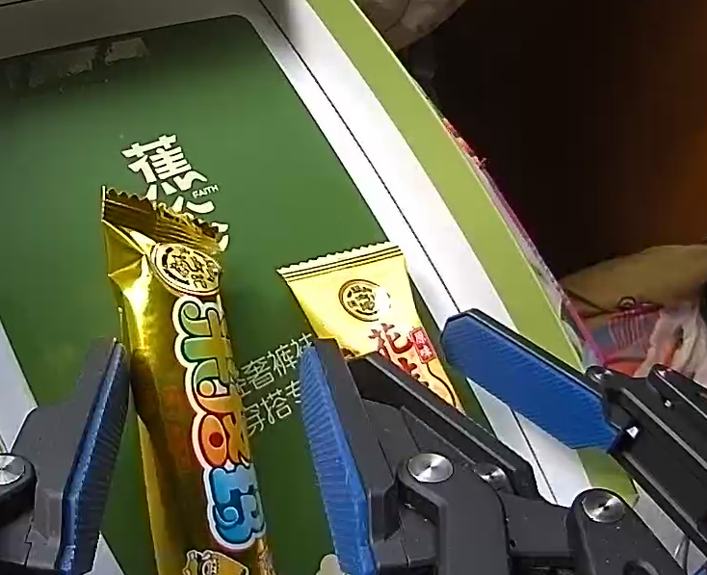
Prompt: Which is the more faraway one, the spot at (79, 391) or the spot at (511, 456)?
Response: The spot at (511, 456) is the farther one.

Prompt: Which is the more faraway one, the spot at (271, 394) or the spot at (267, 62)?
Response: The spot at (267, 62) is the farther one.

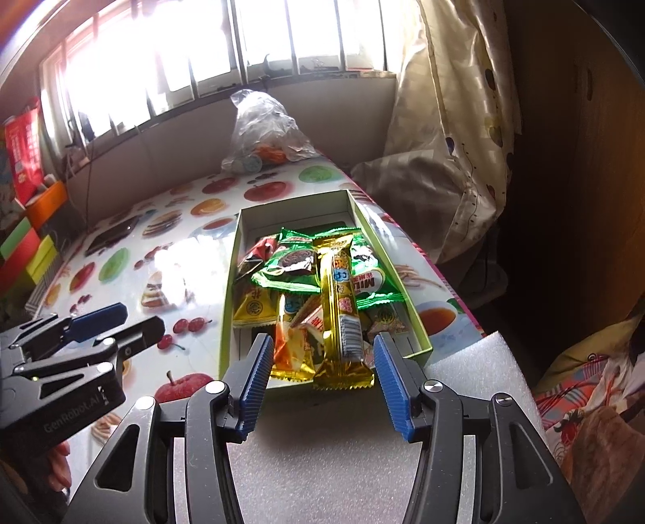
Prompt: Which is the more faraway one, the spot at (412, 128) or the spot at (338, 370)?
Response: The spot at (412, 128) is the farther one.

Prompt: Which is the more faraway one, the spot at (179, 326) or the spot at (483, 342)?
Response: The spot at (179, 326) is the farther one.

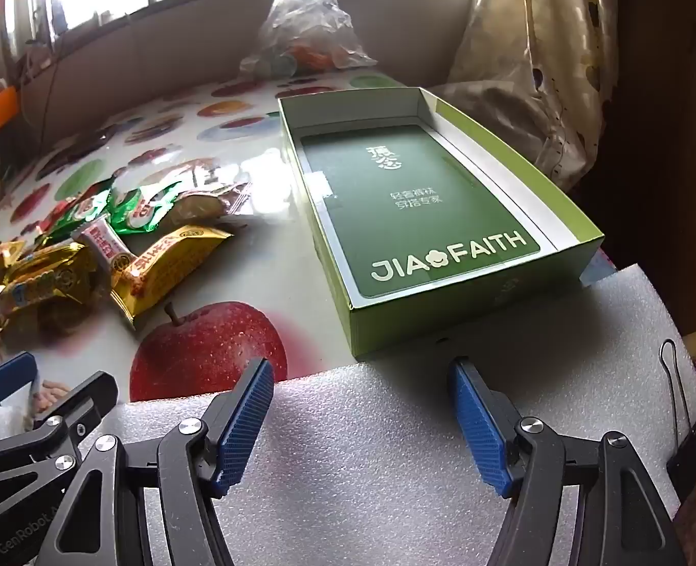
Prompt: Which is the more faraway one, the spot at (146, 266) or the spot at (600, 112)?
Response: The spot at (600, 112) is the farther one.

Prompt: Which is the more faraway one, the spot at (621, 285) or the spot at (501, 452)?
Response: The spot at (621, 285) is the farther one.

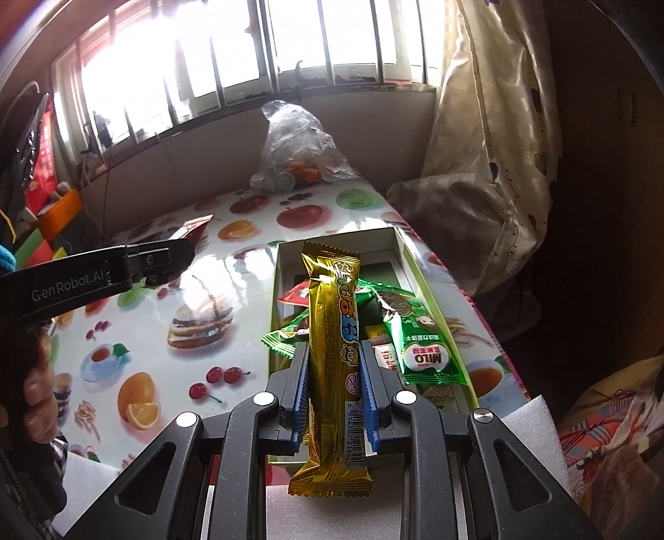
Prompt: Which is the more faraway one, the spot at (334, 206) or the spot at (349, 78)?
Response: The spot at (349, 78) is the farther one.

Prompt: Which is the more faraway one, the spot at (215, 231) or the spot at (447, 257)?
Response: The spot at (447, 257) is the farther one.

